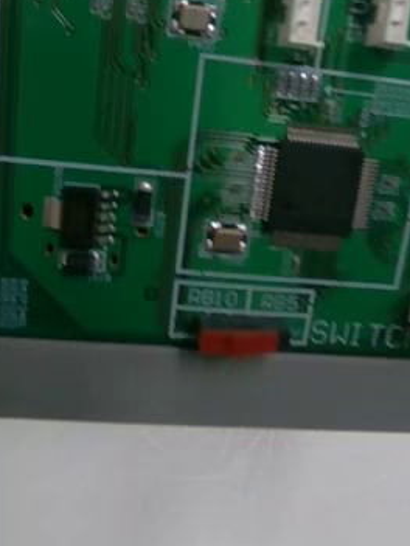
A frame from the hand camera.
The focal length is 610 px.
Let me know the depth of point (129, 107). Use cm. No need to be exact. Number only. 6
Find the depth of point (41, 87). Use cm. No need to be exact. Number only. 6
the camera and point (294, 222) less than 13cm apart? yes
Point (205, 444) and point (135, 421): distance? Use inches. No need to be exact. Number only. 5
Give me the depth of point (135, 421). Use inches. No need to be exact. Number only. 3
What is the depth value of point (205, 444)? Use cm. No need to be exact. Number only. 19
